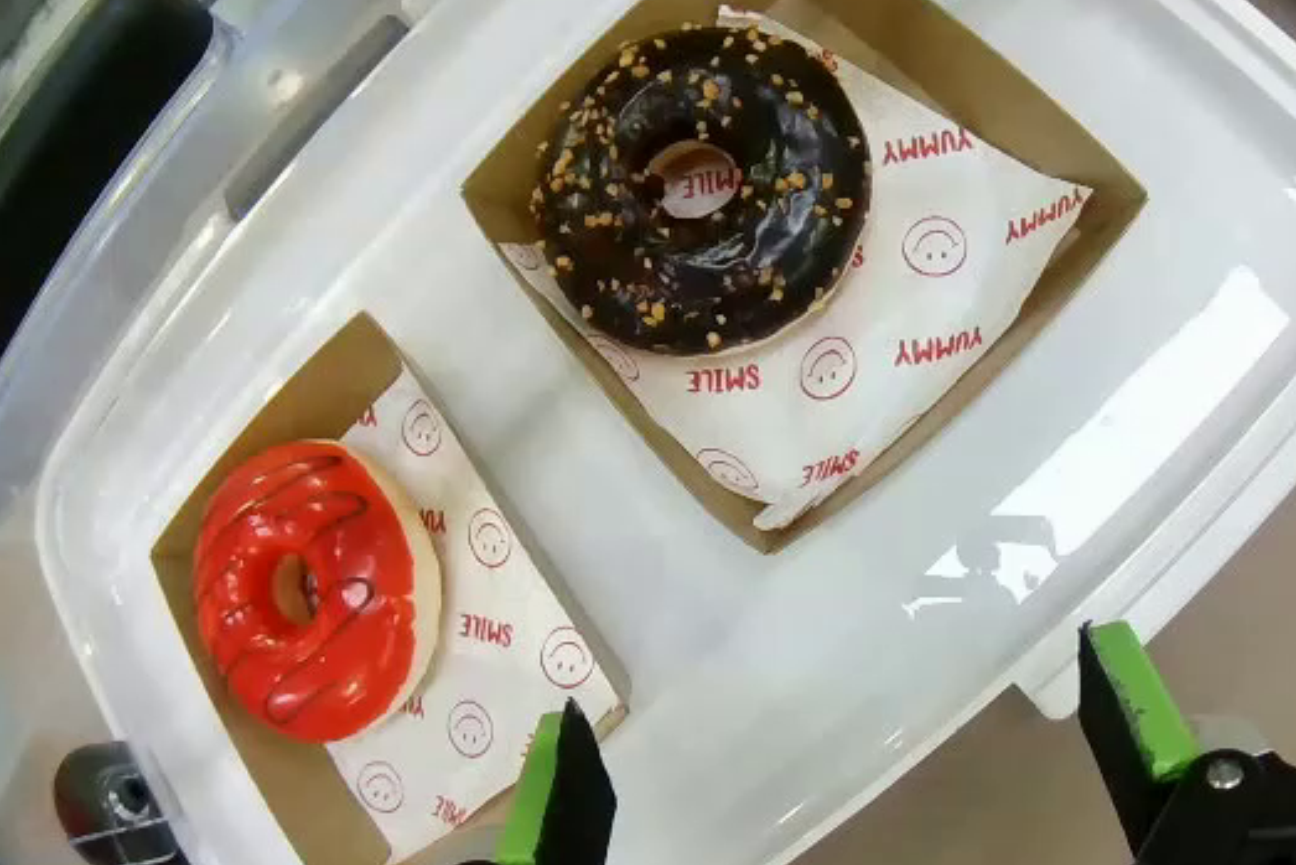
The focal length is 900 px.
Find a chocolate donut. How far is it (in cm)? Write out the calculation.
Position in the image: (670, 283)
Edge pixels: (540, 233), (865, 145)
Span in the image = √((865 − 540)² + (233 − 145)²) = 337 px
Real span ≈ 8.6 cm
Depth = focal length × real span ÷ span in the image = 900 × 8.6 ÷ 337 = 23.0 cm
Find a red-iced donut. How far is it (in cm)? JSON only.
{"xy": [323, 680], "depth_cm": 21.5}
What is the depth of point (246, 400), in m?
0.26
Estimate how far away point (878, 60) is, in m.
0.26
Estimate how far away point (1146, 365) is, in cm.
22.8
